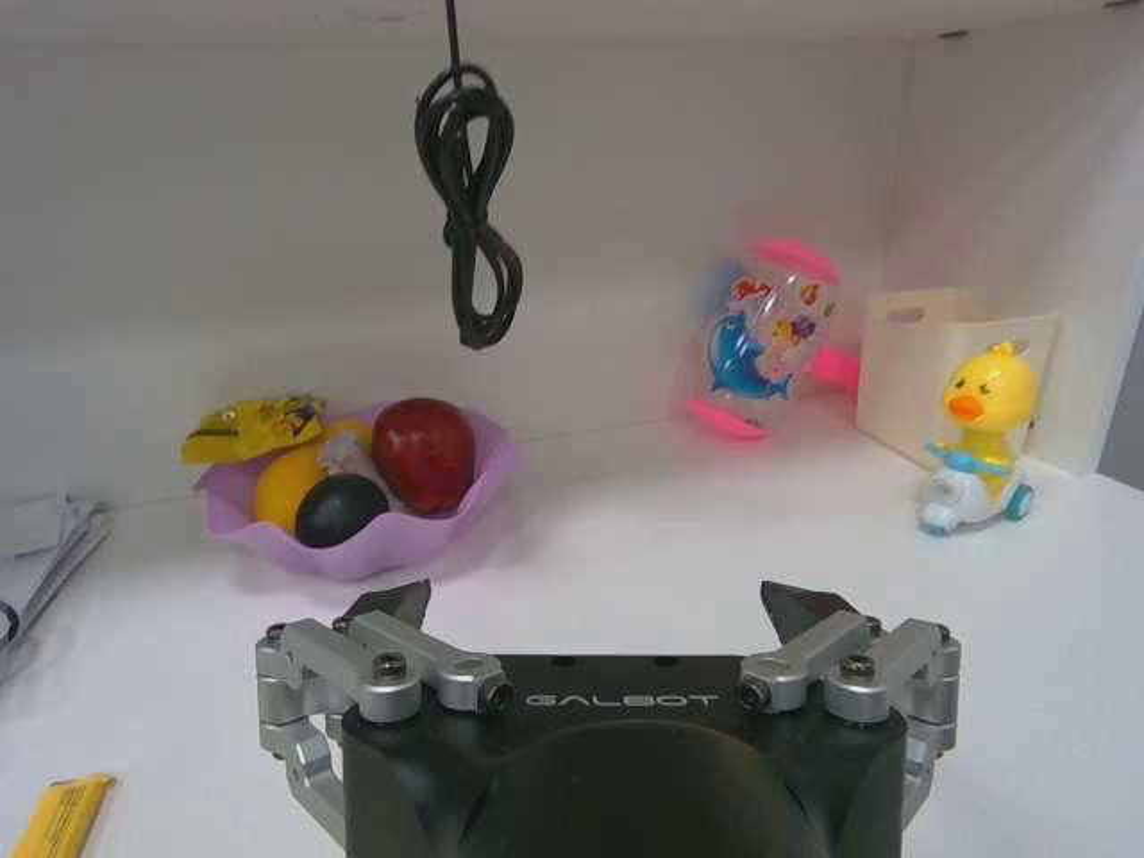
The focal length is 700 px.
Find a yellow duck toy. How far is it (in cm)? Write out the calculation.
Pixel: (991, 392)
Edges: (976, 522), (982, 354)
Apparent span = sqrt((982 - 976)^2 + (522 - 354)^2) = 168 px
Actual span ≈ 11.2 cm
Depth = focal length * actual span / apparent span = 700 * 11.2 / 168 = 46.7 cm
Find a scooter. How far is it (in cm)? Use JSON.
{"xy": [955, 496], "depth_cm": 46.3}
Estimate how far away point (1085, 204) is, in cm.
50.4
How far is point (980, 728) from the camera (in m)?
0.325
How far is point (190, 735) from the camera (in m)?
0.336
